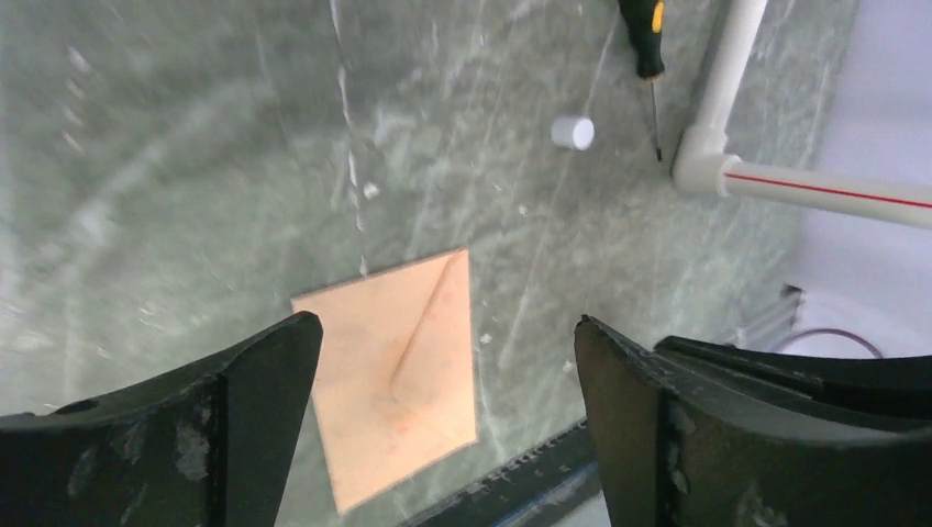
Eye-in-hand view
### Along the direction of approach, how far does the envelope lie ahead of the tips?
Still 5 centimetres.

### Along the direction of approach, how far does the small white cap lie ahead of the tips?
Still 18 centimetres.

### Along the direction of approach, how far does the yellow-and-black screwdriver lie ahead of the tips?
Still 24 centimetres.

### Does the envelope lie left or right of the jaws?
Hmm, left.

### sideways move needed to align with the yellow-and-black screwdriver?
Estimate: 12 centimetres to the right.

